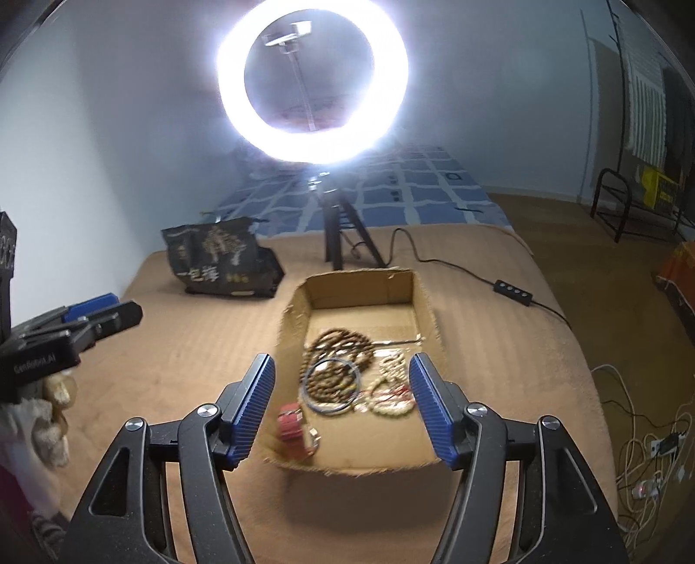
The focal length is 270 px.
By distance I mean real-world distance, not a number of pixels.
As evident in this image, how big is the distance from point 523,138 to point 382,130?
1.60m

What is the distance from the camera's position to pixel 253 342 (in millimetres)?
380

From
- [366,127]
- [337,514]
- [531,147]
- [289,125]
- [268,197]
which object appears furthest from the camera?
[531,147]

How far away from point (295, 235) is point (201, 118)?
72.9 centimetres

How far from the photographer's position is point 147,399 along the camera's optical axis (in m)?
0.31

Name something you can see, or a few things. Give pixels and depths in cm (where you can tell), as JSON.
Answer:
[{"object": "ring light", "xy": [312, 83]}, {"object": "pale bead bracelet", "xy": [391, 391]}, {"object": "thin blue bangle", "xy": [332, 385]}, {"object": "brown bead string", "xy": [338, 343]}, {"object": "red watch", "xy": [295, 427], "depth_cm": 21.1}, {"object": "shallow cardboard box", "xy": [360, 299], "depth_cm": 39.6}]

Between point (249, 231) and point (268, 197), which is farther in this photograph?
point (268, 197)

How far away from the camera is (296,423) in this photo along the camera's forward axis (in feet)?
0.70

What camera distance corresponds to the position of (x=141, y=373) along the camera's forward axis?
13.72 inches

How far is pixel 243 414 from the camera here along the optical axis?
0.07 metres

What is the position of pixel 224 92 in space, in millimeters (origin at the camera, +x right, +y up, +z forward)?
(-168, 281, 280)

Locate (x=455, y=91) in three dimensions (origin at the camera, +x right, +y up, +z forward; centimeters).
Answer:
(64.4, 111.8, 111.0)

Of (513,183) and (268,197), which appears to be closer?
(268,197)

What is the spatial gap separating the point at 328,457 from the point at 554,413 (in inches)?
10.61

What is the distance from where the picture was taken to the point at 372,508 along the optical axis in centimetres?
19.2

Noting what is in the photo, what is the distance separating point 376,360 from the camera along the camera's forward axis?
0.32 metres

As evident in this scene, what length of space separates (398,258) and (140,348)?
0.52 m

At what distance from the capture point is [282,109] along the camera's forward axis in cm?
29.5
